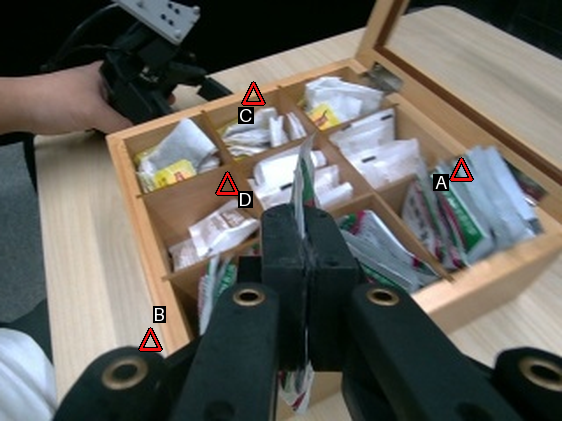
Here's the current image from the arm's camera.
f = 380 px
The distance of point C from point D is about 93 millimetres.
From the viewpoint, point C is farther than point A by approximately 79 millimetres.
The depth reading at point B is 264 millimetres.
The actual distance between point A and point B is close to 238 millimetres.
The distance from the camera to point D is 279 millimetres.
